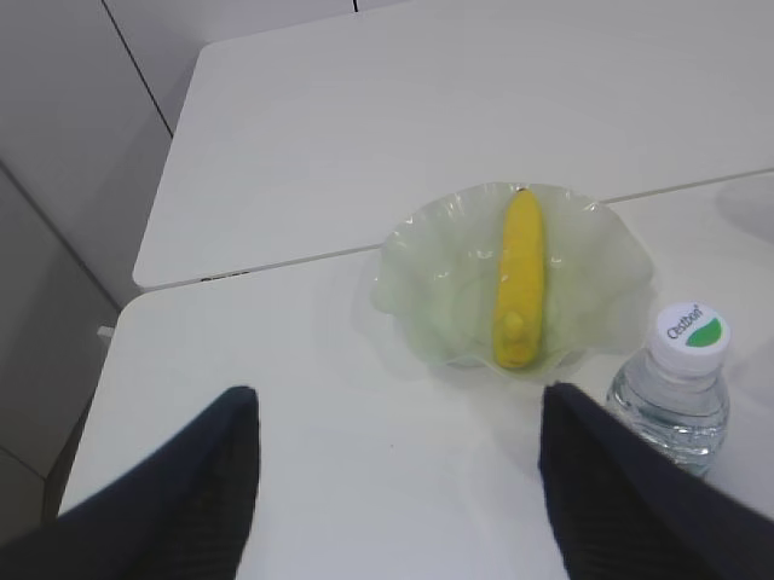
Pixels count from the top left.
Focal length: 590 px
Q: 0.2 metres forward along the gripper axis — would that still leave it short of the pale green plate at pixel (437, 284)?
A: yep
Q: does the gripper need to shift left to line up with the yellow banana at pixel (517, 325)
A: nope
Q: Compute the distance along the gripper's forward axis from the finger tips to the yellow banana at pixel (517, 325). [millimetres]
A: 255 millimetres
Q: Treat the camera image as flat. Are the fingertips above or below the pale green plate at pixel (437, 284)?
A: below
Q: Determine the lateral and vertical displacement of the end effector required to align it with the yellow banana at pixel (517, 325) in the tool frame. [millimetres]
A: 81 millimetres right, 99 millimetres down
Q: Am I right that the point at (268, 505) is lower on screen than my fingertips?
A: yep
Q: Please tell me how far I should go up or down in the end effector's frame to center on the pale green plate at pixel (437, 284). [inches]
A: 5.1 inches down
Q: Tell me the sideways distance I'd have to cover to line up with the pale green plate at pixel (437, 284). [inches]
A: 1.6 inches right
